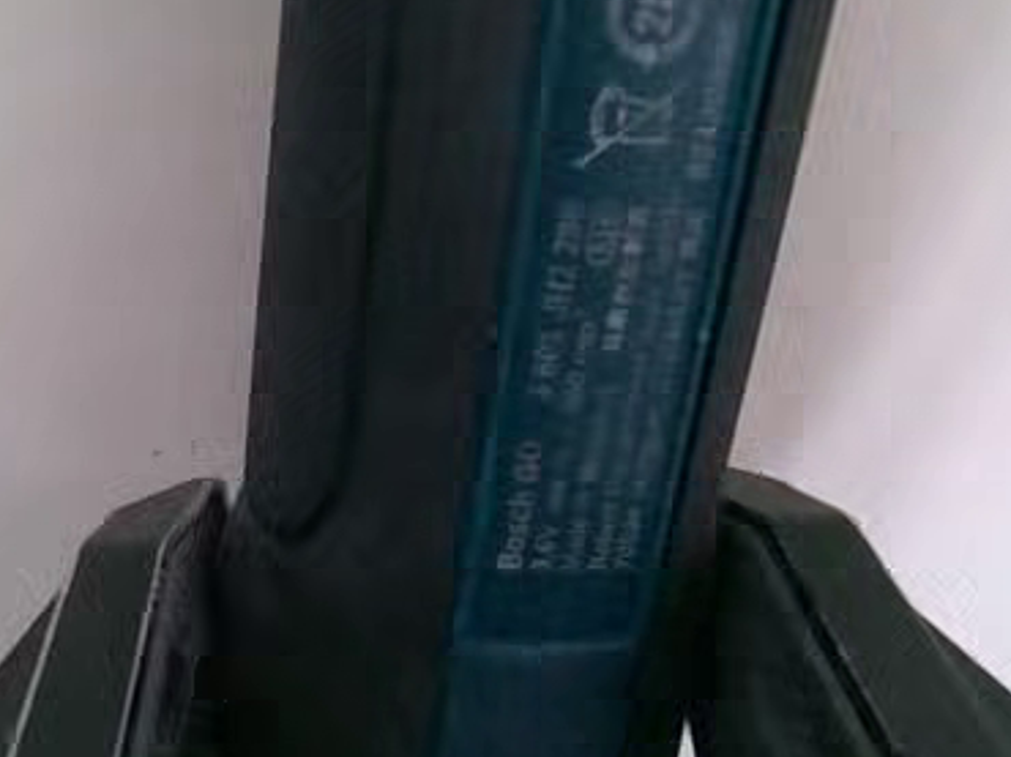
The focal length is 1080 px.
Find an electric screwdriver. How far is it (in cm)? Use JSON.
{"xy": [558, 6], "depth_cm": 5.8}
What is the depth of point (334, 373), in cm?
6.8
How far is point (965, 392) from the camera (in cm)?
10.5
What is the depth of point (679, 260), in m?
0.062
